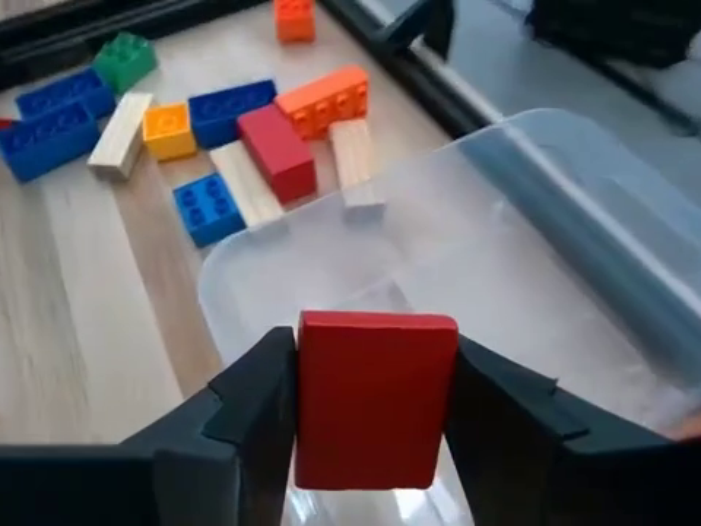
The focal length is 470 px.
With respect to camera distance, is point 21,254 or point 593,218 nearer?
point 593,218

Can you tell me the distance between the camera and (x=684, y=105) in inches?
65.16

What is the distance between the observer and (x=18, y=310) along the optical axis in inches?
10.53

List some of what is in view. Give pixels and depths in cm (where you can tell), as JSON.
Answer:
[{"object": "red block", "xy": [376, 395], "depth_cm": 9.0}, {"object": "clear plastic tub", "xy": [507, 250]}]

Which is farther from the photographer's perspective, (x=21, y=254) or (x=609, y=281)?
(x=21, y=254)

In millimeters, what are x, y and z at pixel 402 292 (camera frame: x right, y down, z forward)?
(29, 17, 271)

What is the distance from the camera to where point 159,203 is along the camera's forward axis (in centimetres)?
31.1

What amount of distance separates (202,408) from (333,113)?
29.5cm

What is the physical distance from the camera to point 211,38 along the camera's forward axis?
0.415 metres

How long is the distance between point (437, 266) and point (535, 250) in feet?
0.192

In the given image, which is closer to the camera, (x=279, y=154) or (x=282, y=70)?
(x=279, y=154)

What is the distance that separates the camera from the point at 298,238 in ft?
0.962

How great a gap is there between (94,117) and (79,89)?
26mm

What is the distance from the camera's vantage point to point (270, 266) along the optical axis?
0.283 metres

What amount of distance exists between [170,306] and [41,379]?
77 mm

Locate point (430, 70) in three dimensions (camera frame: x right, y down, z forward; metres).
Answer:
(0.059, -0.143, 0.357)

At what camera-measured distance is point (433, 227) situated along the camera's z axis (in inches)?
11.66

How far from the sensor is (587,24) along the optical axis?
1.716 m
